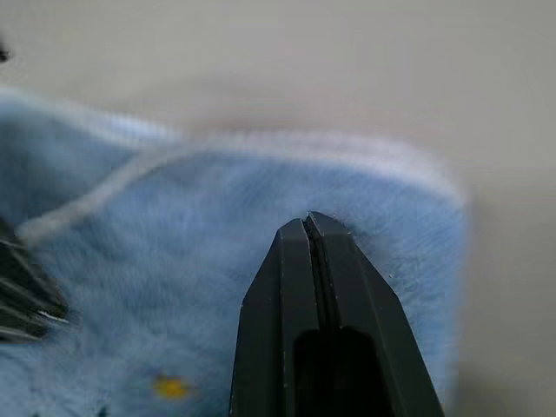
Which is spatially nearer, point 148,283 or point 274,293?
point 274,293

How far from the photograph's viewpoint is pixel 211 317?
0.304 feet

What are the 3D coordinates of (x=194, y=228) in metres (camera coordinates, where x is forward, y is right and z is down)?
(0.105, -0.024, 0.006)

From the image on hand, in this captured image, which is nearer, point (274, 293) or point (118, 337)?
point (274, 293)

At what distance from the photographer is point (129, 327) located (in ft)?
0.307

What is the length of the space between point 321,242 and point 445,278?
0.035m

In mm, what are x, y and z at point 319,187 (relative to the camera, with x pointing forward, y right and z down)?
(100, 13, -6)

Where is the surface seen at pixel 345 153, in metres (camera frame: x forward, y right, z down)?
(0.101, 0.021, -0.016)

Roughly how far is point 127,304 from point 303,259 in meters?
0.056

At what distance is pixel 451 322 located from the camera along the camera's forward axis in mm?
84

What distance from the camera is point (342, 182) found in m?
0.099

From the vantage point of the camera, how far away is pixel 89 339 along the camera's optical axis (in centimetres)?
9.3

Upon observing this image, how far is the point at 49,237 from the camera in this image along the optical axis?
105 millimetres

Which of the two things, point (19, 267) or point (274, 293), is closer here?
point (274, 293)

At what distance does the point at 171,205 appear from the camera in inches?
4.27

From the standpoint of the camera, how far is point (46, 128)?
0.121 meters

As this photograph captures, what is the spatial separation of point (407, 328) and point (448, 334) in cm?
3.0

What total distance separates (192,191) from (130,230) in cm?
2.3

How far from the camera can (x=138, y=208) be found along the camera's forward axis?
10.9 centimetres

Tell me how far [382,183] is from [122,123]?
89 mm
